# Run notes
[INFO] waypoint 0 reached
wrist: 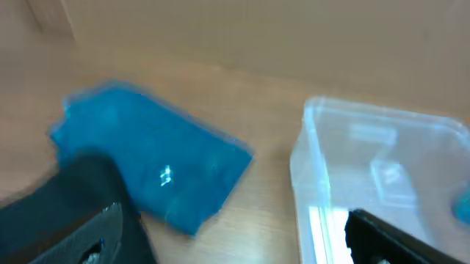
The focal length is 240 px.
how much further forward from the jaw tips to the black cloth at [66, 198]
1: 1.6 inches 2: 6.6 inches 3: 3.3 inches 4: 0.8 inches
2
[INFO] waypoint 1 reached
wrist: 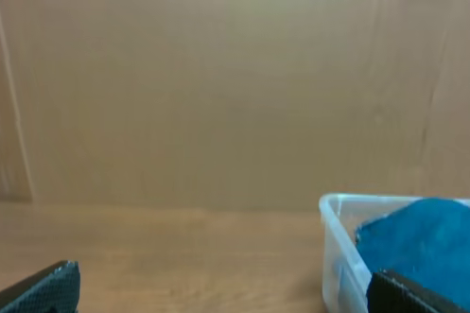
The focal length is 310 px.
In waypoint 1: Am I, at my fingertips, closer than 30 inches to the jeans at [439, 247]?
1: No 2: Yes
2
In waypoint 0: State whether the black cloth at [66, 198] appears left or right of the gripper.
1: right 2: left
2
